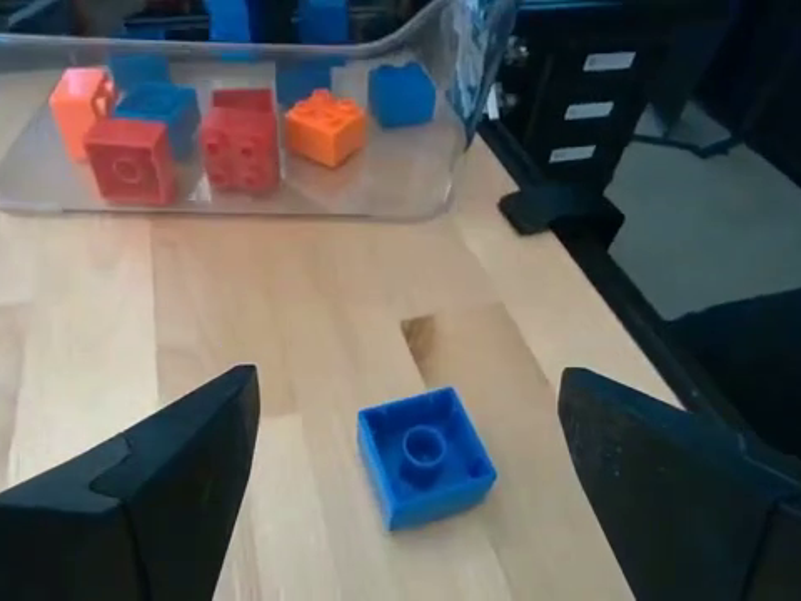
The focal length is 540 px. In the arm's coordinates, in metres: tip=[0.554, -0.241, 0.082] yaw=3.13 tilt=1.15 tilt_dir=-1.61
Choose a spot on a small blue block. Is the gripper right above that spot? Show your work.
Small blue block: at (426, 454)
Going straight down, the gripper lands at: (379, 549)
Offset right in the image: about 0.014 m
Offset up in the image: about 0.022 m
Image right, in the arm's axes = (cos(yaw), sin(yaw)) = (cos(3.13), sin(3.13)) = (-1.000, 0.012)
Image up, in the arm's axes = (-sin(yaw), cos(yaw)) = (-0.012, -1.000)
Move = offset right * image right + offset up * image up = 0.014 * (-1.000, 0.012) + 0.022 * (-0.012, -1.000) = (-0.014, -0.022) m
Target = tip + move = (0.554, -0.241) + (-0.014, -0.022) = (0.540, -0.263) m
Length of the move = sqrt((-0.014)^2 + (-0.022)^2) = 0.026 m
Lined up (within 0.02 m)? 0.026 >= 0.02, so no
